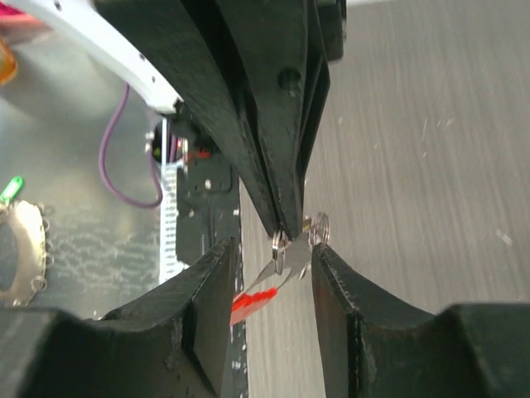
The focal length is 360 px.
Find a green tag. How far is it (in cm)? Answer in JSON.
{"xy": [9, 192], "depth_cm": 60.4}
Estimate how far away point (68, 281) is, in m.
0.557
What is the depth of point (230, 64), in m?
0.114
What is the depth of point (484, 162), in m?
0.526
